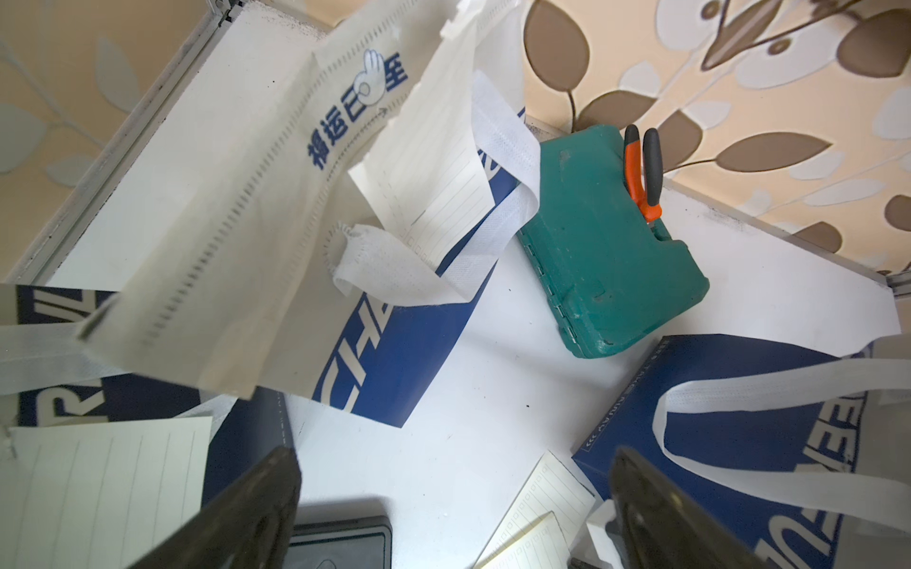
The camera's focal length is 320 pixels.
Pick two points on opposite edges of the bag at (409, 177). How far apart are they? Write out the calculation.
Physical span ≈ 18.5 cm
Edge pixels: (227, 393), (521, 45)
Span in the image = √((521 − 227)² + (393 − 45)²) = 456 px
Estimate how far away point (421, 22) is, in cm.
11.4
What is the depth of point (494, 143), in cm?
18.2
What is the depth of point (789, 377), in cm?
24.1
